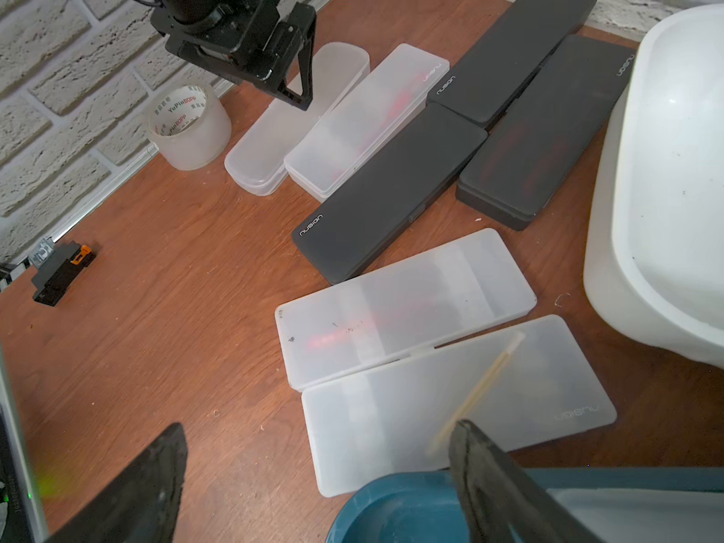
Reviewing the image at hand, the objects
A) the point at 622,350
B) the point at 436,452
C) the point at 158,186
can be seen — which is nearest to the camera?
the point at 436,452

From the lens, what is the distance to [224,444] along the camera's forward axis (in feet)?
0.809

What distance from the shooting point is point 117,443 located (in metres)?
0.253

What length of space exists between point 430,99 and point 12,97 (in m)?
0.471

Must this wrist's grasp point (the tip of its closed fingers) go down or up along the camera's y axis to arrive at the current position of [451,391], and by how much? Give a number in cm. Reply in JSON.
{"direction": "down", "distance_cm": 3.1}

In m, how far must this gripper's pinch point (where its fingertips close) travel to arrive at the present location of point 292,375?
0.154

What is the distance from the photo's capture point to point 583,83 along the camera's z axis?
0.999 ft

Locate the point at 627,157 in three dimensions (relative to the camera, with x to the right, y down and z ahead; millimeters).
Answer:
(167, -68, 219)

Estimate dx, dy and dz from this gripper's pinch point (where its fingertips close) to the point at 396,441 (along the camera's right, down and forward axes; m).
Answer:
(0.035, 0.062, 0.125)

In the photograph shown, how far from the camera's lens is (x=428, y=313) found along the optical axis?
24.9 centimetres

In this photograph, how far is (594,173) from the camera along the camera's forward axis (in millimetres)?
297

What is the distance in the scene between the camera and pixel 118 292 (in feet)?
1.016

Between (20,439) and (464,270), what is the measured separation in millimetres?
445

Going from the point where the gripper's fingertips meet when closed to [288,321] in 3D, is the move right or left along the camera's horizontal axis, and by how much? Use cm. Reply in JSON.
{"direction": "left", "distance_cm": 5.2}

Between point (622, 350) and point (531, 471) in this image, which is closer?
point (531, 471)

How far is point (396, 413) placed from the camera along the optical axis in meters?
0.227

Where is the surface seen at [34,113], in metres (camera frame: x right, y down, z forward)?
(-0.400, -0.180, 0.317)

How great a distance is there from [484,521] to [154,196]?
42.5 centimetres

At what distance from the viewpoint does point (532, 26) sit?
0.336m

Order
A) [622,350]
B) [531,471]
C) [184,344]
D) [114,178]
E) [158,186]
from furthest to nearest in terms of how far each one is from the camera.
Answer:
[114,178], [158,186], [184,344], [622,350], [531,471]

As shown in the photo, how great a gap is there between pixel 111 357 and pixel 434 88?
0.421 meters

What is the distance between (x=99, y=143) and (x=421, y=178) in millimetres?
449

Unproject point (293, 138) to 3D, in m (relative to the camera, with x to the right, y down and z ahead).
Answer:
(-0.080, -0.141, 0.339)

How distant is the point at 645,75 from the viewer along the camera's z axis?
24.6 centimetres

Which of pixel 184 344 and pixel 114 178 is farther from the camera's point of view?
pixel 114 178

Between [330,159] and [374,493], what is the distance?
0.879 ft

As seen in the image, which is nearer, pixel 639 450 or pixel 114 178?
pixel 639 450
